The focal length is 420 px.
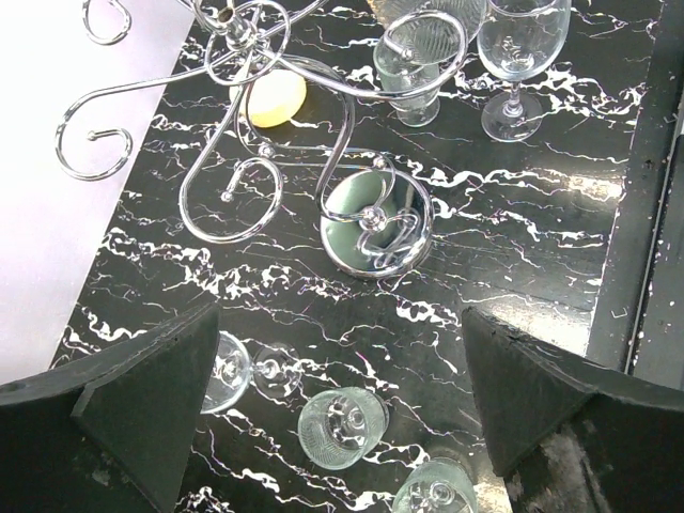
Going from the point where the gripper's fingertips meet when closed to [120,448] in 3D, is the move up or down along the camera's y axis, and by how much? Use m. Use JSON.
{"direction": "down", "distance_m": 0.019}

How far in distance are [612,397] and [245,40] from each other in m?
0.241

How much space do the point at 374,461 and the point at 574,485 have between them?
43.0cm

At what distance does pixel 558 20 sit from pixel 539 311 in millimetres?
279

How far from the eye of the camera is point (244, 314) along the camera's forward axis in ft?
1.847

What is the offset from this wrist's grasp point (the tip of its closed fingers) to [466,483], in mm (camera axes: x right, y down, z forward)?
(111, 180, 219)

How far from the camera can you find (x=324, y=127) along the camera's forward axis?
1.955 ft

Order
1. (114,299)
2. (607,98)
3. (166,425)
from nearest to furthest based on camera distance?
(166,425) < (607,98) < (114,299)

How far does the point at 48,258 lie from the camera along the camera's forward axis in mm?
606

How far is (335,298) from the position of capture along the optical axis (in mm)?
528

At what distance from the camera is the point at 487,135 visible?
518mm

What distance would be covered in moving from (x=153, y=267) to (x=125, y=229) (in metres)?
0.094

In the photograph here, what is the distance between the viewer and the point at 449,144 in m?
0.530

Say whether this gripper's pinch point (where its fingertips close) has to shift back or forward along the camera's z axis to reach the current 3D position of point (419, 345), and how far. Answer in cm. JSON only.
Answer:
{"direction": "forward", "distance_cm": 33.2}

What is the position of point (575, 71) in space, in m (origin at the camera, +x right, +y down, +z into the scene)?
(0.283, -0.231, 0.502)

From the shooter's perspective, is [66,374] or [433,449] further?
[433,449]

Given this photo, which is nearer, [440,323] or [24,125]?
[440,323]

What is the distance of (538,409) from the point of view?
91 mm

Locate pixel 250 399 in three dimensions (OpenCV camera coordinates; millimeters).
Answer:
(-119, 177, 530)

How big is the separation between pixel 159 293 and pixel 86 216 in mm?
178

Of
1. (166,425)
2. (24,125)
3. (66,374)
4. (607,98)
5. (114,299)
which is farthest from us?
(114,299)

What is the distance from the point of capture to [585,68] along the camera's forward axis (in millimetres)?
499

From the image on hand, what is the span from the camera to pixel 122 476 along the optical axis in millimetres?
85

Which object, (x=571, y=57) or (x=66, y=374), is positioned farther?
(x=571, y=57)

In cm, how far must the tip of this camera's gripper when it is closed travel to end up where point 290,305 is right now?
40.3

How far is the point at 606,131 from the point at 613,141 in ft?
0.048

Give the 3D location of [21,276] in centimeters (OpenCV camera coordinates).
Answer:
(-45.1, 2.2, 57.8)
